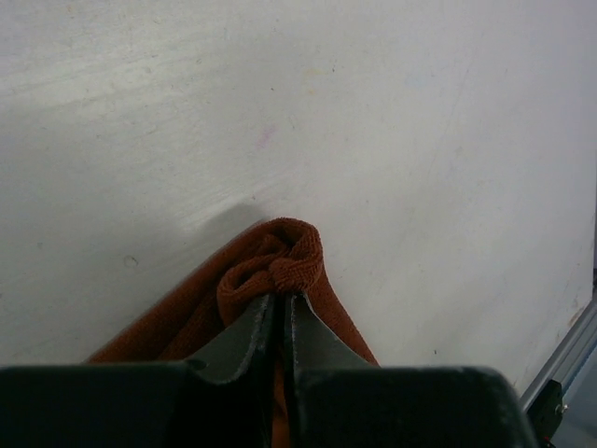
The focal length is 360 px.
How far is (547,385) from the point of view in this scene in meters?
0.414

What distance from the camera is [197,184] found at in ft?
0.470

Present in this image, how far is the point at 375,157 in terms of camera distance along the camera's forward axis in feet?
0.647

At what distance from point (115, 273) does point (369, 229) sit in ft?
0.424

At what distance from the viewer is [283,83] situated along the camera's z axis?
157 mm

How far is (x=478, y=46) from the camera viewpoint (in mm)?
234

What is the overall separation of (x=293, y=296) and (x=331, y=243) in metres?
0.070

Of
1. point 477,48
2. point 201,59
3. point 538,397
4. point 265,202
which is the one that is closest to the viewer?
point 201,59

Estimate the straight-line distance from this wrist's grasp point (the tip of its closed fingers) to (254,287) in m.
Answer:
0.024

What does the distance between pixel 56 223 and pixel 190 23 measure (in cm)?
8.4

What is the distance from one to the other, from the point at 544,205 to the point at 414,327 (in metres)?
0.194

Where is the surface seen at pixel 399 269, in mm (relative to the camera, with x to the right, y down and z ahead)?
(59, 26, 226)

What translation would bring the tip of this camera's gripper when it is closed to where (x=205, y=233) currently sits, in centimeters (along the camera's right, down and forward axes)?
(-3.2, -2.2, 0.1)

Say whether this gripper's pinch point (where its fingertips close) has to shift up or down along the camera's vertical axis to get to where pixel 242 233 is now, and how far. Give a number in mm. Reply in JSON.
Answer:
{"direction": "up", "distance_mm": 21}

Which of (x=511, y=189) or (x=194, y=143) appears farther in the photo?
(x=511, y=189)

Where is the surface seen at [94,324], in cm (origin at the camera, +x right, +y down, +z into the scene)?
(-7.6, 3.5, 13.0)

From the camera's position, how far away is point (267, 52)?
15.1 cm

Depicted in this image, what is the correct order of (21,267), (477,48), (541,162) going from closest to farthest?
(21,267) < (477,48) < (541,162)

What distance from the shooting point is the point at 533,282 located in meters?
0.350

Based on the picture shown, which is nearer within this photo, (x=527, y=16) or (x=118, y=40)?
(x=118, y=40)

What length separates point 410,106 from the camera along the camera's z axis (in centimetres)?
20.7

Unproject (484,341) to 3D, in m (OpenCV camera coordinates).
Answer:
(0.156, 0.099, 0.313)

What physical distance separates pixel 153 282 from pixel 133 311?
0.042 feet

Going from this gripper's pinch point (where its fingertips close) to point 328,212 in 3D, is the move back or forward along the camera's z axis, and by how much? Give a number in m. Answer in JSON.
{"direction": "forward", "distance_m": 0.036}

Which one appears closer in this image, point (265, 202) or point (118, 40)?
point (118, 40)

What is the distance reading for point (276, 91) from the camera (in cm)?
15.6

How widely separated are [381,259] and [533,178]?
0.627ft
